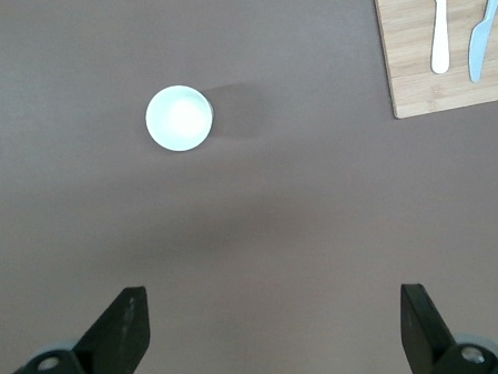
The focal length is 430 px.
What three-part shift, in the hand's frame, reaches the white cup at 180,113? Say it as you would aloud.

left fourteen centimetres; up four centimetres; forward thirty-seven centimetres

